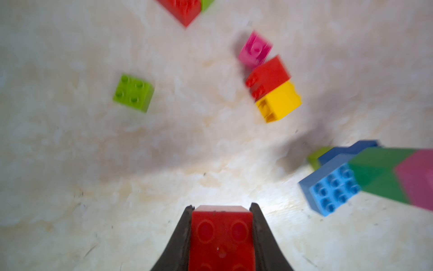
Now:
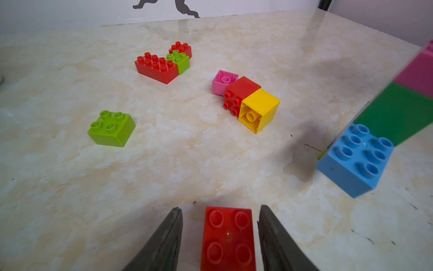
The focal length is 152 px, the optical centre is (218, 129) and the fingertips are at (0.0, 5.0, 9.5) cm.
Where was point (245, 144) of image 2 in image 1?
[254, 132]
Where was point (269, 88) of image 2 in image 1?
[301, 63]
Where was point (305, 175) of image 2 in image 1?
[291, 168]
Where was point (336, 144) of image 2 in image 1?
[320, 182]
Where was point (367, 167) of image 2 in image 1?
[329, 205]
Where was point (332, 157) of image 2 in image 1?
[310, 191]
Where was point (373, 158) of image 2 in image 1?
[338, 199]
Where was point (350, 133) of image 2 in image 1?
[337, 173]
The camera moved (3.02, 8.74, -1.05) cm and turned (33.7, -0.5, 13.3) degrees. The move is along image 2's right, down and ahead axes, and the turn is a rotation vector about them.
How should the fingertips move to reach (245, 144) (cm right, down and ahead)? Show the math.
Match in image 1: (254, 132)
Lens distortion: small
With the camera's turn undone = (254, 132) rotated by (-33.7, 0.5, -13.3) degrees = (274, 222)
Shift in y = 222 − 144 = 78 px
Pixels from centre = 222 − 129 = 93 px
Depth = (focal length × move down − pixels from centre × move ahead) ÷ shift = (152 × 8.74 − 93 × (-1.05)) ÷ 78 = (1328.48 − (-97.65)) ÷ 78 = 1426.13 ÷ 78 = 18.3 cm
Right of the camera ≈ 3.4 cm
Down from the camera ≈ 1.7 cm
From the fingertips = (right, down, depth) − fingertips = (3.4, 1.7, 18.3) − (0.0, 5.0, 9.5) = (3.4, -3.3, 8.8) cm
Would closing now pinch that exact spot? no
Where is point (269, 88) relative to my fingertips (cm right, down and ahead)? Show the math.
Match in image 1: (301, 63)
Lens distortion: small
With the camera's turn undone = (301, 63) rotated by (-33.7, 0.5, -13.3) degrees = (289, 140)
Shift in y = 140 − 88 = 52 px
Pixels from centre = 140 − 129 = 11 px
Depth = (focal length × move down − pixels from centre × move ahead) ÷ shift = (152 × 8.74 − 11 × (-1.05)) ÷ 52 = (1328.48 − (-11.55)) ÷ 52 = 1340.03 ÷ 52 = 25.8 cm
Right of the camera ≈ 8.8 cm
Down from the camera ≈ -6.6 cm
From the fingertips = (right, down, depth) − fingertips = (8.8, -6.6, 25.8) − (0.0, 5.0, 9.5) = (8.8, -11.6, 16.3) cm
Would closing now pinch that exact spot? no
